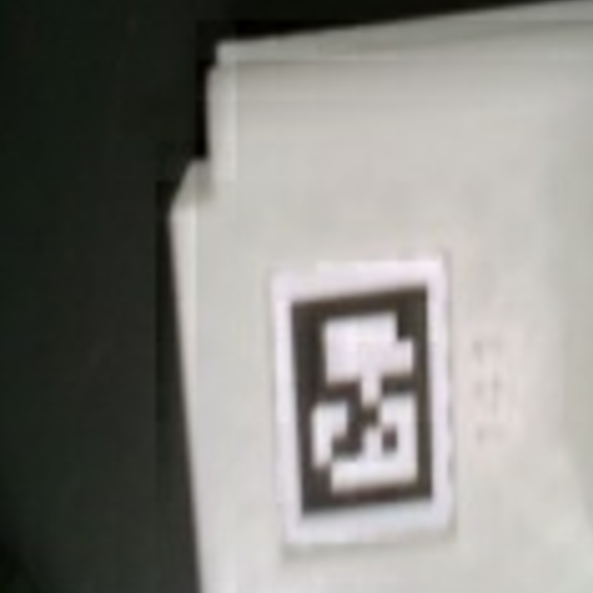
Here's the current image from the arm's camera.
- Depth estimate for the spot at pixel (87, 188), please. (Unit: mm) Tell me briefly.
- From where the picture was taken, the spot at pixel (87, 188) is about 124 millimeters away.
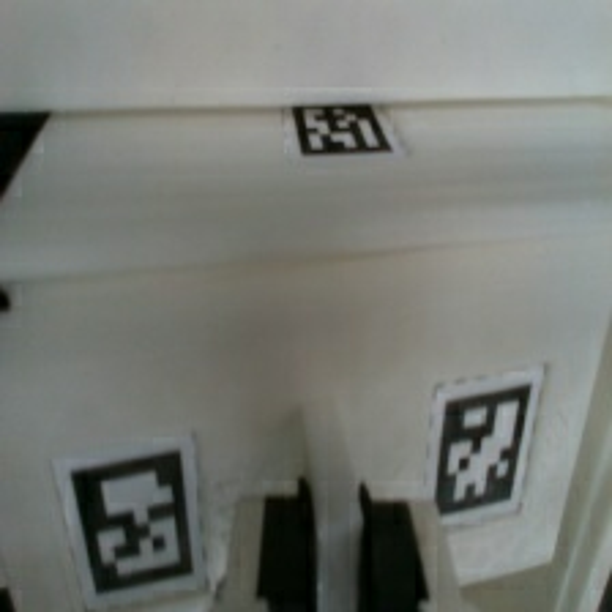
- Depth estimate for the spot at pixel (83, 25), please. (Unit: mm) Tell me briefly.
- From where the picture was taken, the spot at pixel (83, 25) is about 86 millimeters away.
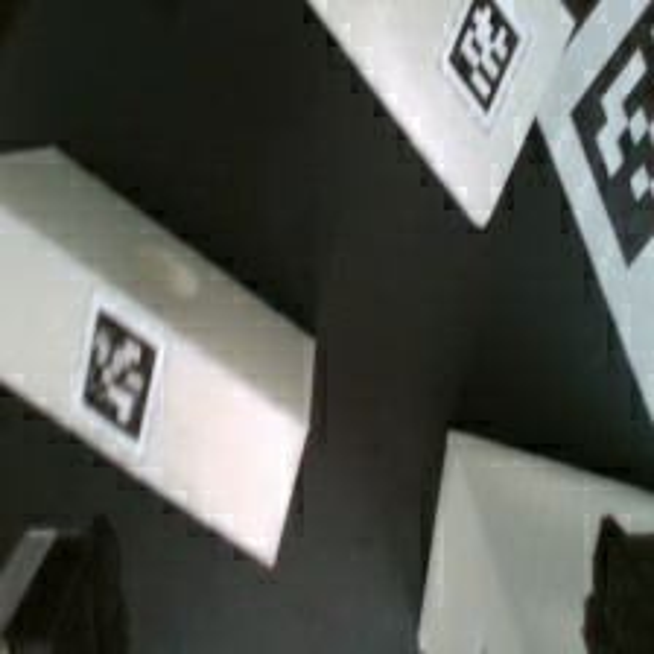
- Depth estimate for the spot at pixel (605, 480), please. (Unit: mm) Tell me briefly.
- From where the picture was taken, the spot at pixel (605, 480) is about 215 millimeters away.
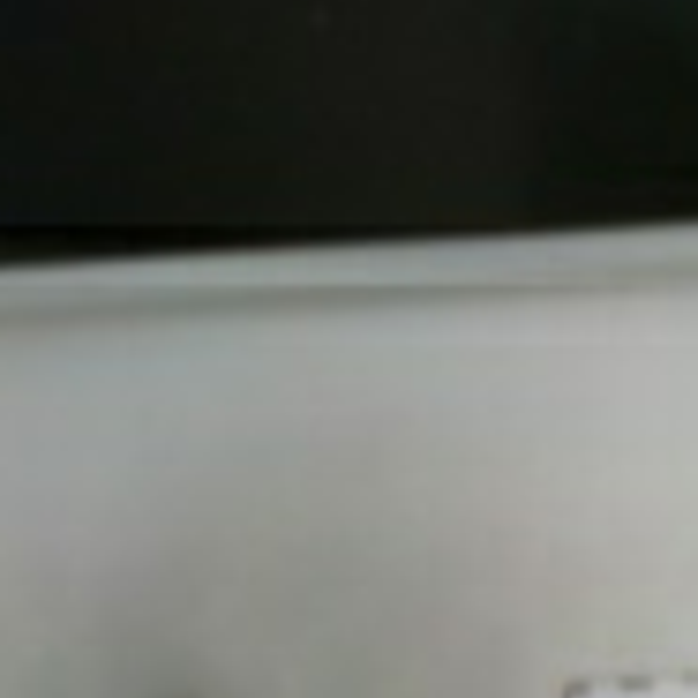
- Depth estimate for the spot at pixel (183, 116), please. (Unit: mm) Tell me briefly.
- From where the picture was taken, the spot at pixel (183, 116) is about 161 millimeters away.
